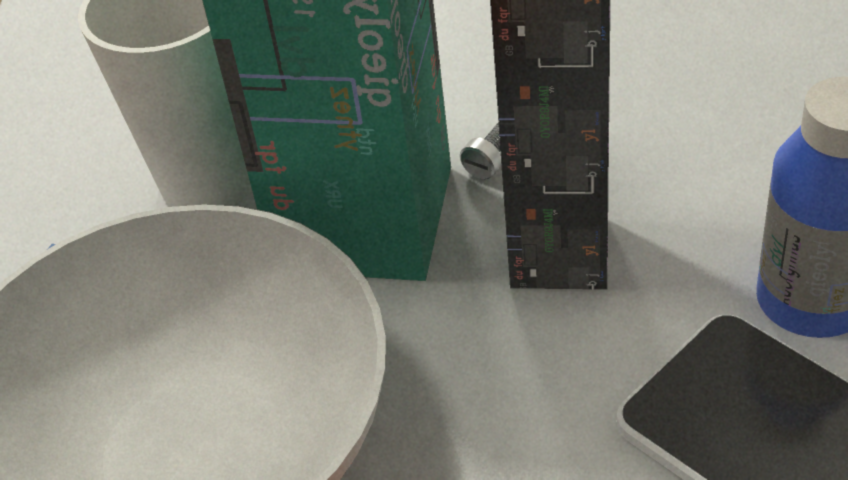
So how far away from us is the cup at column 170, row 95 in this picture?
Somewhere near 0.545 meters.
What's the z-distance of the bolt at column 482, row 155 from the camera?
Roughly 0.591 meters from the viewpoint.
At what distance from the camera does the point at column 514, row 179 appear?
The depth is 0.508 meters.
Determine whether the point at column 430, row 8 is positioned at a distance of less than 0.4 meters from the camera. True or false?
False.
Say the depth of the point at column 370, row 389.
Approximately 0.473 meters.
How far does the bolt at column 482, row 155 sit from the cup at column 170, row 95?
~0.143 meters
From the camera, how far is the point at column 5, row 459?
Its depth is about 0.490 meters.
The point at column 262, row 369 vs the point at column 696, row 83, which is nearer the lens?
The point at column 262, row 369 sits closer.
